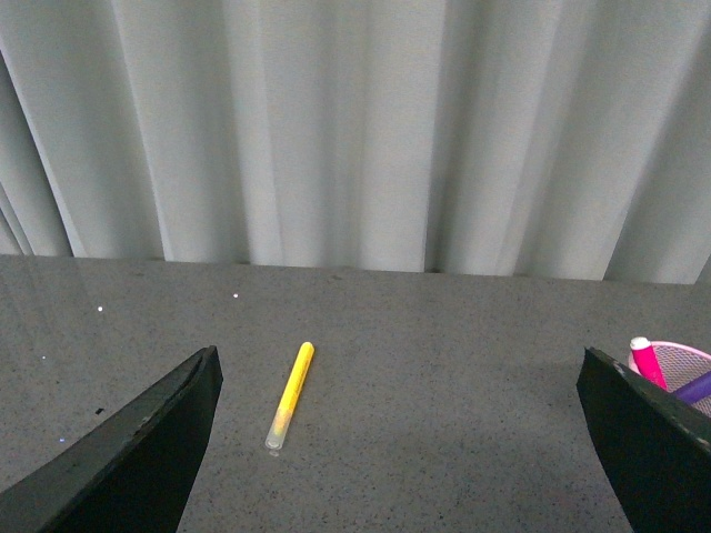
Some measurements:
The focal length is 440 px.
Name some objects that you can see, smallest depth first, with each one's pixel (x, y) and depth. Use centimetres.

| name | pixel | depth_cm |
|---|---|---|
| purple marker | [699, 389] | 36.4 |
| pink marker | [643, 352] | 39.0 |
| pink mesh basket | [680, 364] | 39.5 |
| yellow marker | [276, 436] | 40.1 |
| gray curtain | [543, 138] | 57.4 |

